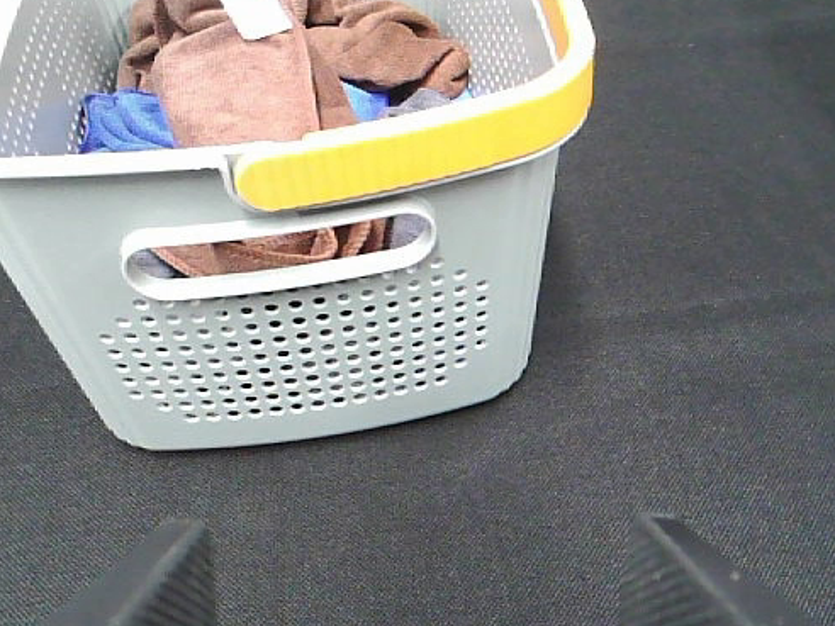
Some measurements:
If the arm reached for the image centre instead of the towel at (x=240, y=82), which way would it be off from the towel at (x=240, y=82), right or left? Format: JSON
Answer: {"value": "right"}
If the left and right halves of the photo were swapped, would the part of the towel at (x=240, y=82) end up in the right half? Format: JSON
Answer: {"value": "yes"}
